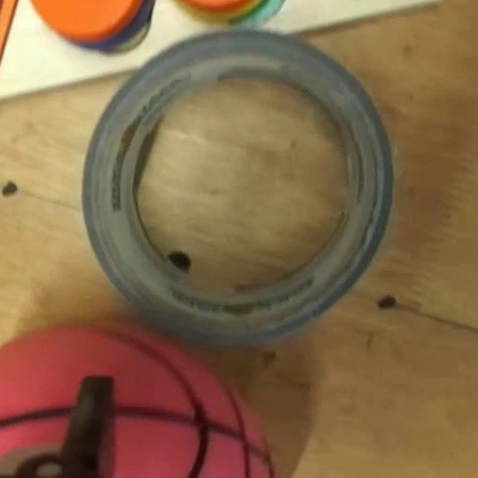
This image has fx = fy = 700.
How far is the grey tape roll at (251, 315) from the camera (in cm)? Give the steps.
Physical size: about 9.0 cm
Edge pixels: (125, 298), (349, 74)
Apparent size = sqrt((349 - 125)^2 + (298 - 74)^2) = 317 px
Depth = focal length * physical size / apparent size = 700 * 9.0 / 317 = 19.9 cm
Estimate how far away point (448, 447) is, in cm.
26.0
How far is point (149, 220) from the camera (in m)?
0.26
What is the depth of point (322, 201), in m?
0.24
